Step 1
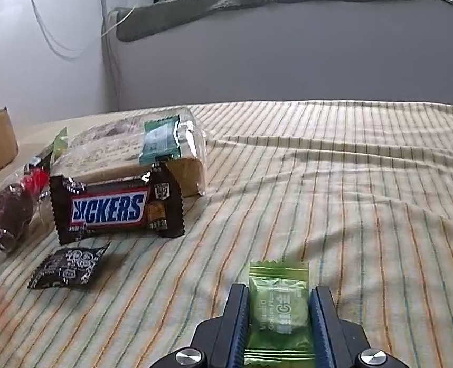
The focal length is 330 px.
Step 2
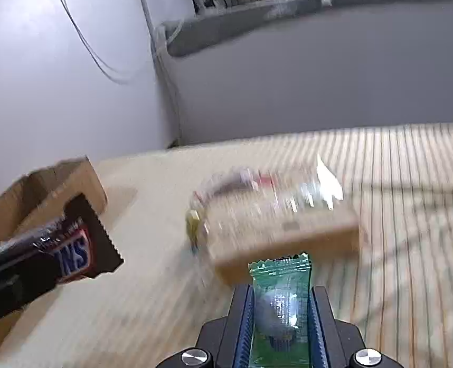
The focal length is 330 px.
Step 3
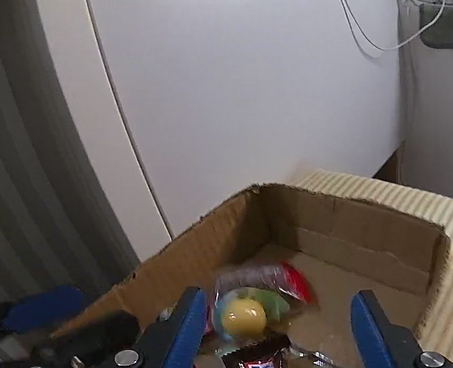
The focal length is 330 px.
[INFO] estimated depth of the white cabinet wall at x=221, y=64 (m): 0.292
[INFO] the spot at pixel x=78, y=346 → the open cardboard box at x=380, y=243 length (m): 0.195
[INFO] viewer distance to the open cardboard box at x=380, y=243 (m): 0.205
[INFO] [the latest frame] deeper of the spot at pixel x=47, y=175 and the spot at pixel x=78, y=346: spot at pixel x=47, y=175
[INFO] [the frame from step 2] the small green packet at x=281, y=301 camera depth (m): 0.109
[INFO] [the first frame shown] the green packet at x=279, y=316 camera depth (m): 0.110
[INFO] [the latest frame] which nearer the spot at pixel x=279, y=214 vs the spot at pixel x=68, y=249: spot at pixel x=279, y=214
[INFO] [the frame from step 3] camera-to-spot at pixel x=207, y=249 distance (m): 0.245
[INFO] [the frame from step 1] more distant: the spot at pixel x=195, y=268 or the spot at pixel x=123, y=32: spot at pixel x=123, y=32
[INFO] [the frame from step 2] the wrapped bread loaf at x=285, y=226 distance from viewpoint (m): 0.203
